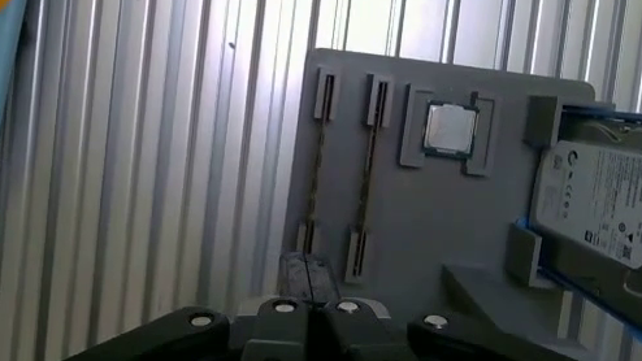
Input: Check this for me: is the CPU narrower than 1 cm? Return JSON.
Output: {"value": false}
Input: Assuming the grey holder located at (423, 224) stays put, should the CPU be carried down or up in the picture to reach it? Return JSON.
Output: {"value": "down"}
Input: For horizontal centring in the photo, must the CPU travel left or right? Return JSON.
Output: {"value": "left"}
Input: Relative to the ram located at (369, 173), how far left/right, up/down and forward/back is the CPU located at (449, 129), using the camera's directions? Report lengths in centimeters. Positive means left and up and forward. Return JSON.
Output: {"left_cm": -5.3, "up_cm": 3.2, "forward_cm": -1.0}
